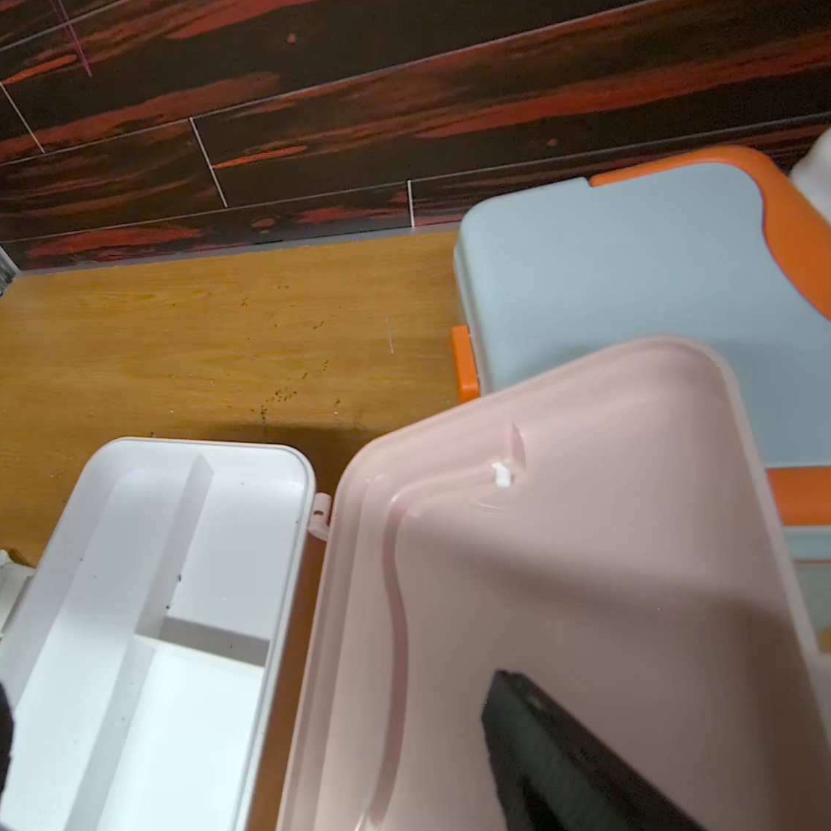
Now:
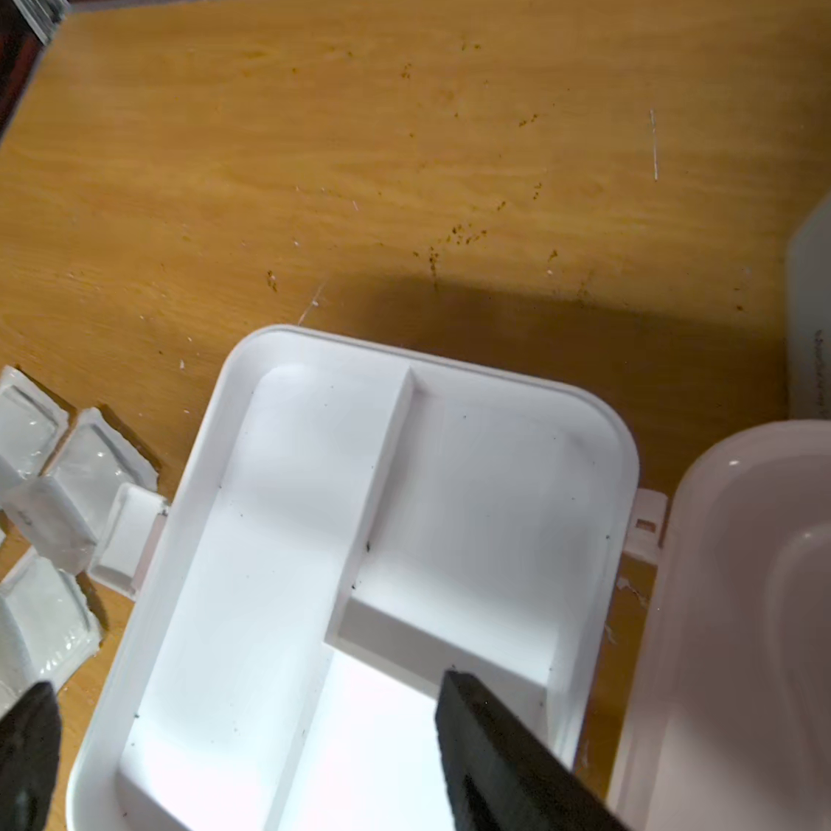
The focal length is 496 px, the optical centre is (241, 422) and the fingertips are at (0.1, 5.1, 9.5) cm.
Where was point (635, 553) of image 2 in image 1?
[313, 531]
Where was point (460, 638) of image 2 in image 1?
[226, 624]
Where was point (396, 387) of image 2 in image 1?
[189, 466]
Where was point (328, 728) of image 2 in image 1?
[141, 710]
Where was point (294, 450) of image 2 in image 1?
[133, 524]
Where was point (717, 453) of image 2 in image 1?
[351, 466]
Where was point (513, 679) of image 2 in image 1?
[256, 643]
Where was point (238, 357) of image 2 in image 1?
[95, 463]
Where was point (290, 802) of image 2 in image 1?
[113, 780]
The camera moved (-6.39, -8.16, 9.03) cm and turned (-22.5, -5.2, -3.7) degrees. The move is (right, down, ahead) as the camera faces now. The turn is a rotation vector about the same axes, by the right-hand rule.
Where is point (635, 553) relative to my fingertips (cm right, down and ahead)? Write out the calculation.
Same point in image 1: (313, 531)
Lens distortion: small
Corrected for the turn = (313, 531) rotated by (22.5, 5.2, 3.7) degrees = (358, 340)
Parallax in x = 358 - 635 = -277 px
Pixels from centre = 358 - 241 = 117 px
Depth = (focal length × move right - pixels from centre × move ahead) / parallax = (496 × (-6.39) - 117 × 9.03) / (-277) = (-3169.44 - 1056.51) / (-277) = -4225.95 / (-277) = 15.3 cm
Right of the camera ≈ 12.2 cm
Down from the camera ≈ 3.8 cm
Offset = (right, down, depth) - fingertips = (12.2, 3.8, 15.3) - (0.1, 5.1, 9.5) = (12.1, -1.3, 5.8) cm
Between the fingers? no
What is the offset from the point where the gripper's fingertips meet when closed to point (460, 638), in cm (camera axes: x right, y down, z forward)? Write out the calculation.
Same point in image 1: (226, 624)
Lens distortion: small
Corrected for the turn = (226, 624) rotated by (22.5, 5.2, 3.7) degrees = (265, 419)
Parallax in y = 419 - 638 = -219 px
Pixels from centre = 419 - 422 = -3 px
Depth = (focal length × move down - pixels from centre × move ahead) / parallax = (496 × (-8.16) - (-3) × 9.03) / (-219) = (-4047.36 - (-27.09)) / (-219) = -4020.27 / (-219) = 18.4 cm
Right of the camera ≈ 8.1 cm
Down from the camera ≈ 7.5 cm
Offset = (right, down, depth) - fingertips = (8.1, 7.5, 18.4) - (0.1, 5.1, 9.5) = (8.0, 2.4, 8.9) cm
Between the fingers? no
